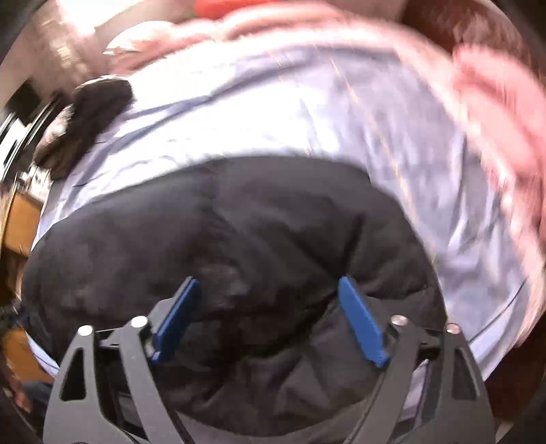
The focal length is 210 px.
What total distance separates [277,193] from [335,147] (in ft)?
0.832

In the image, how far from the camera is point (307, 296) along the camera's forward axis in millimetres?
144

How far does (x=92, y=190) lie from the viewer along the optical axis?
404 millimetres

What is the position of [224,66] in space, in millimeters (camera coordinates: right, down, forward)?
(-150, -519, 544)

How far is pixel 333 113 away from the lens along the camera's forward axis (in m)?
0.396

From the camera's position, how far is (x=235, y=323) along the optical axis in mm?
141

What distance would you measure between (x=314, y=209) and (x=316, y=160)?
6.9 cm

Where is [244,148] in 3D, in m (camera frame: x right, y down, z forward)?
(-0.050, -0.143, 0.383)

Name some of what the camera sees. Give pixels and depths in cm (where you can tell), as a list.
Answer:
- pink blanket (495, 113)
- bedsheet (307, 113): 40.4 cm

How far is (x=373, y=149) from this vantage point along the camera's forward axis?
35.0 cm

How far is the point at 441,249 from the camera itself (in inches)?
10.12

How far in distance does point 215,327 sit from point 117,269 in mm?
104

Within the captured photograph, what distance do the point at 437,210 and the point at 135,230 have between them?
1.444 ft

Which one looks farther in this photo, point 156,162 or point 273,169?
point 156,162

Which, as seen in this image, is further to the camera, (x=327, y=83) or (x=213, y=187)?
(x=327, y=83)

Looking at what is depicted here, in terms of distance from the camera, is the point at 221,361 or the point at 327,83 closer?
the point at 221,361

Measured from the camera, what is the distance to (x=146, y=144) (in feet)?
1.419

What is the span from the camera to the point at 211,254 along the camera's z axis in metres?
0.156
